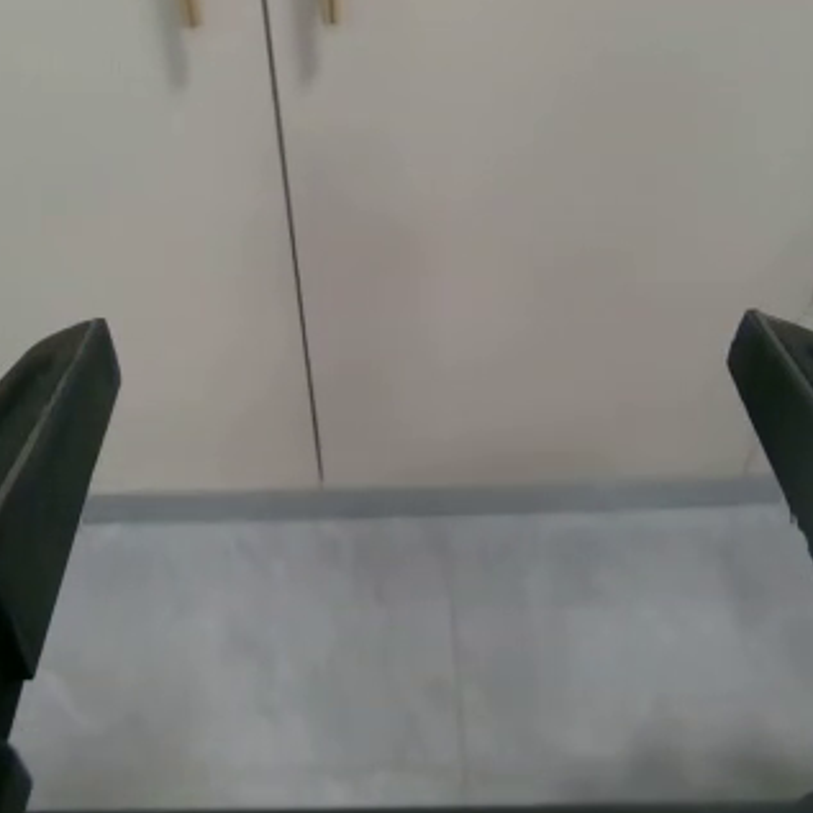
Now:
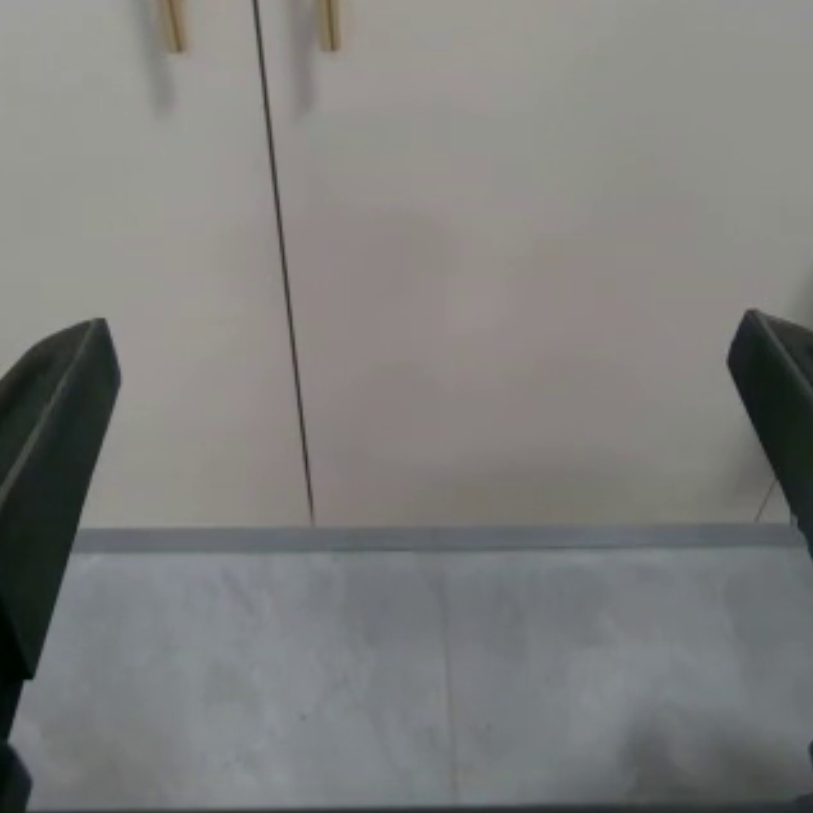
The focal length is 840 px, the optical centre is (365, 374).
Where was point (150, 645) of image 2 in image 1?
[168, 607]
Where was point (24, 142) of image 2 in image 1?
[49, 117]
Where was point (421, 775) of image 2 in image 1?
[429, 724]
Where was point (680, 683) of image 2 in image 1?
[678, 636]
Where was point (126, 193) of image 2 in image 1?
[144, 164]
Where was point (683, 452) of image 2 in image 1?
[675, 412]
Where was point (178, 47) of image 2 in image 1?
[192, 23]
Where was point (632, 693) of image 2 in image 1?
[631, 647]
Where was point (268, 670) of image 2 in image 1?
[281, 630]
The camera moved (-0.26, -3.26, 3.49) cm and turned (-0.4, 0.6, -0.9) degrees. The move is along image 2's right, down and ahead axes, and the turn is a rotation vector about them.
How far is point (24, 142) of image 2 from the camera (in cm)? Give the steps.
Match in image 1: (49, 117)
Lens distortion: small
With the camera's turn undone = (49, 117) rotated by (0.4, -0.6, 0.9) degrees = (42, 104)
Shift in y = 104 - 142 = -38 px
Pixels from centre = 104 - 374 = -270 px
Depth = (focal length * move down - pixels from centre * move ahead) / shift = (840 * (-3.26) - (-270) * 3.49) / (-38) = (-2738.4 - (-942.3)) / (-38) = -1796.1 / (-38) = 47.3 cm
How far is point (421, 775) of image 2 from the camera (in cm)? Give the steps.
Match in image 1: (429, 724)
Lens distortion: small
With the camera's turn undone = (429, 724) rotated by (0.4, -0.6, 0.9) degrees = (415, 718)
Shift in y = 718 - 775 = -57 px
Pixels from centre = 718 - 374 = 344 px
Depth = (focal length * move down - pixels from centre * move ahead) / shift = (840 * (-3.26) - 344 * 3.49) / (-57) = (-2738.4 - 1200.56) / (-57) = -3938.96 / (-57) = 69.1 cm
